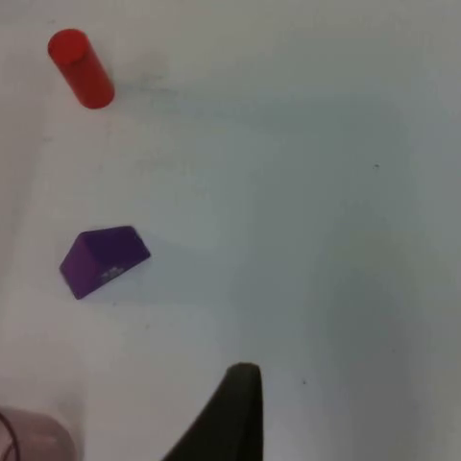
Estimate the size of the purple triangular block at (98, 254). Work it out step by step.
Physical size ≈ 5.8 cm
Opposite edges: (63, 276), (136, 232)
Size in the image = √((136 − 63)² + (276 − 232)²) = 85 px
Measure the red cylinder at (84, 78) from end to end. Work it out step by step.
Physical size ≈ 6.3 cm
Opposite edges: (60, 30), (100, 107)
Size in the image = √((100 − 60)² + (107 − 30)²) = 87 px
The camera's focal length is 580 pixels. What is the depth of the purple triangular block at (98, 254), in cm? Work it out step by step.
Depth = focal length × physical size / size in the image = 580 × 5.8 / 85 = 39.6 cm
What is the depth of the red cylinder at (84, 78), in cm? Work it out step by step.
Depth = focal length × physical size / size in the image = 580 × 6.3 / 87 = 42.0 cm
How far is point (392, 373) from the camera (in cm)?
38.8
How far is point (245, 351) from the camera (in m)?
0.395
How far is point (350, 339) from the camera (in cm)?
39.6
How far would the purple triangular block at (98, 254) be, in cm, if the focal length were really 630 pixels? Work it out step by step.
Depth = focal length × physical size / size in the image = 630 × 5.8 / 85 = 43.0 cm
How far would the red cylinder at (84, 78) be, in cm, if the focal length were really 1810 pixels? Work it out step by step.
Depth = focal length × physical size / size in the image = 1810 × 6.3 / 87 = 131.1 cm
